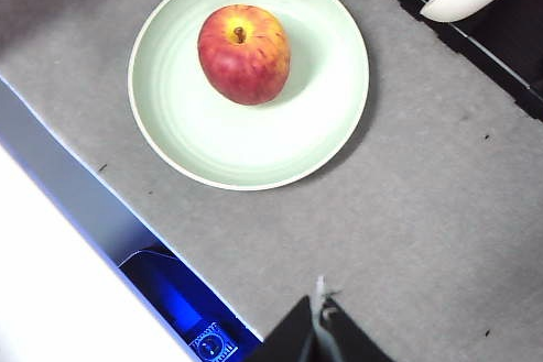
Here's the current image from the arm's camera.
Question: With the gripper camera view in mind, would the apple be wider than 4 cm?
Answer: Yes.

Question: Measured from the plate located at column 310, row 116, is the apple up or down in the camera frame?
Answer: up

